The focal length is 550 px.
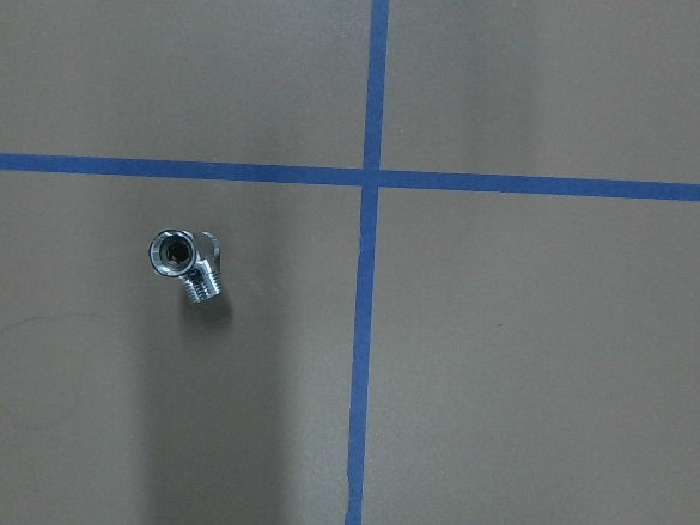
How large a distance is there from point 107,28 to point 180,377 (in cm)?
21.3

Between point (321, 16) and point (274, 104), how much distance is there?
0.058 m

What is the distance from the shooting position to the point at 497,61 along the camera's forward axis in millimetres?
323

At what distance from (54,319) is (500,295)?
0.270 m

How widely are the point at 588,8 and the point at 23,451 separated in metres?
0.432

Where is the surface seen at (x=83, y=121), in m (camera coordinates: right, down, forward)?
(-0.159, -0.084, 0.327)

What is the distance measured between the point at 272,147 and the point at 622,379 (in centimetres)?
25.2

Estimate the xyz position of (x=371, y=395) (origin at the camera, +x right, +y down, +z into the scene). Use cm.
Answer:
(1.3, 8.0, 33.5)

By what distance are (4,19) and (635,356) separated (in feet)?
1.403

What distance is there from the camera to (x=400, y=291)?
13.05 inches

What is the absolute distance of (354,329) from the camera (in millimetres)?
333

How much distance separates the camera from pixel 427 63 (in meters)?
0.323

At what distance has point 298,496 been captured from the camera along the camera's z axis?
0.340 metres

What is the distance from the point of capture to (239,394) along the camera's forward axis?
1.102ft

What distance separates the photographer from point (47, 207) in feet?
1.083

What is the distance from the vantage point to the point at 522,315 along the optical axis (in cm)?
33.2

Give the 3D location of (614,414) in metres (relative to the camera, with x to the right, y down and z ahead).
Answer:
(0.160, 0.092, 0.335)

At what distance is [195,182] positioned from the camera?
12.93 inches
